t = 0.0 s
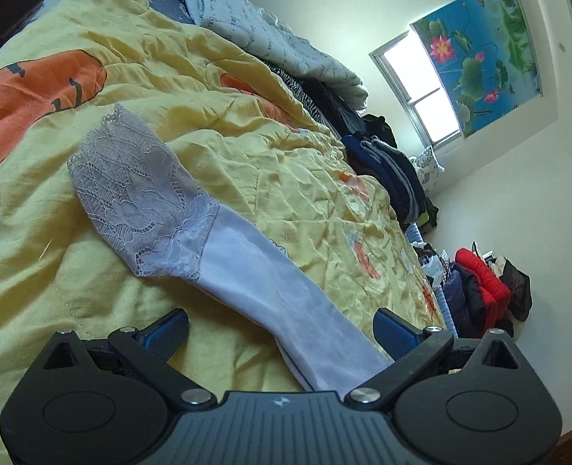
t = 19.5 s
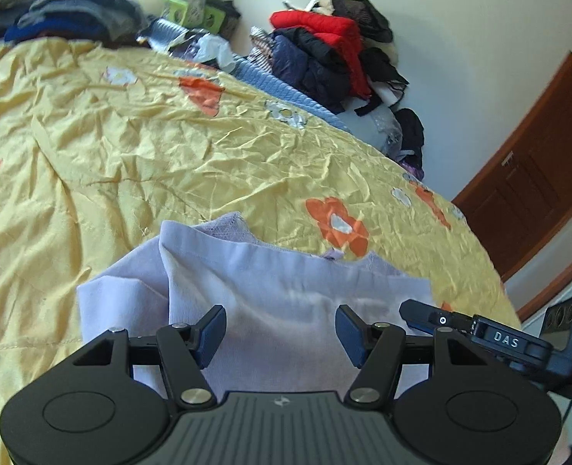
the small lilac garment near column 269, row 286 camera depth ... 0.23 m
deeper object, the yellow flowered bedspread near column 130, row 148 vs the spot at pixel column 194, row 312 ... the yellow flowered bedspread near column 130, row 148
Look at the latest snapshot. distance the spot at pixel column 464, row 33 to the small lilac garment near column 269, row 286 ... 2.24 m
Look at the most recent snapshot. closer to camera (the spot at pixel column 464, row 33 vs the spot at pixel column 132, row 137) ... the spot at pixel column 132, row 137
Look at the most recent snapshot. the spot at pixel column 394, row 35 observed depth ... 1.60 m
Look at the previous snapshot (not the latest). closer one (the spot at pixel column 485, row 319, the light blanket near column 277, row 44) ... the light blanket near column 277, row 44
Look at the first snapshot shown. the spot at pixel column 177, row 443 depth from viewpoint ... 0.04 m
